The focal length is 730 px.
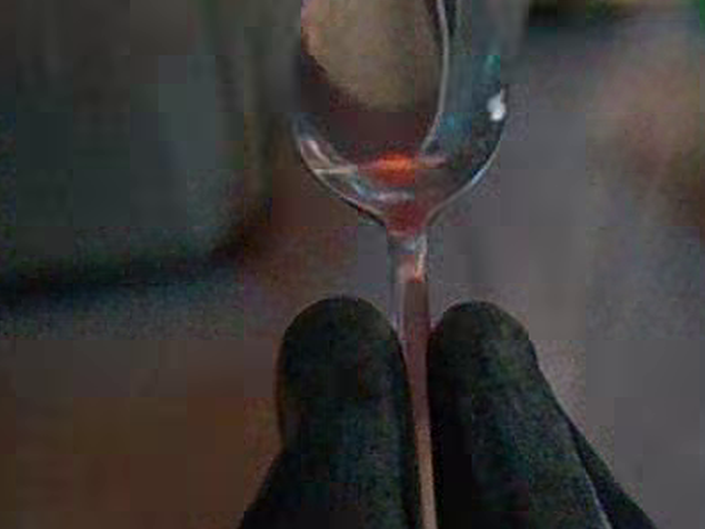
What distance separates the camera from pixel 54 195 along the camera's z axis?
17.2 cm

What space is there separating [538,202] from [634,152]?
0.137 feet

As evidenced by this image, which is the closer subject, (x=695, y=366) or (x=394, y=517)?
(x=394, y=517)

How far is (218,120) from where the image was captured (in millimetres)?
169

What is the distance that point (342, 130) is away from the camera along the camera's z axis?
130 mm

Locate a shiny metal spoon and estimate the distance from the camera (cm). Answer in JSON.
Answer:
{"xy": [401, 52], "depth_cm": 12.8}

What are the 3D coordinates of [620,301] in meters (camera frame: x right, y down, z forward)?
(0.066, 0.009, 0.175)

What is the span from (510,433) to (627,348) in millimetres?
107

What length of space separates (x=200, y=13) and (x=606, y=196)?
0.405ft

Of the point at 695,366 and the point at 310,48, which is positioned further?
the point at 695,366

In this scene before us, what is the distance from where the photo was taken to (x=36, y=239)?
0.590 ft

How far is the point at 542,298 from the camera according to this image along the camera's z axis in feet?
0.583

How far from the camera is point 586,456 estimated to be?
0.222 feet

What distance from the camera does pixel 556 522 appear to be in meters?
0.059

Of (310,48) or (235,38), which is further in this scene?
(235,38)

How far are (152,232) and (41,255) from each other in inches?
1.15

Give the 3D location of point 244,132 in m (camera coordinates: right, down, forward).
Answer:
(-0.026, -0.032, 0.177)

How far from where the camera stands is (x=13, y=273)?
18.7 cm
